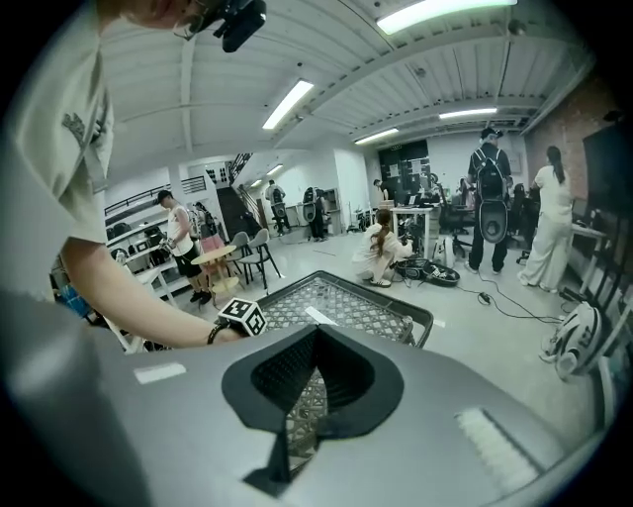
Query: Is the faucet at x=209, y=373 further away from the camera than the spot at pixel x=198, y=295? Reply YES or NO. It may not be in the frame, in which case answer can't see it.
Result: can't see it
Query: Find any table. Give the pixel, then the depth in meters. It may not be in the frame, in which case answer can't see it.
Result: x=214, y=255, 1.55 meters
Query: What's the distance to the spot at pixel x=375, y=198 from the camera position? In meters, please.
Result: ~4.53 meters
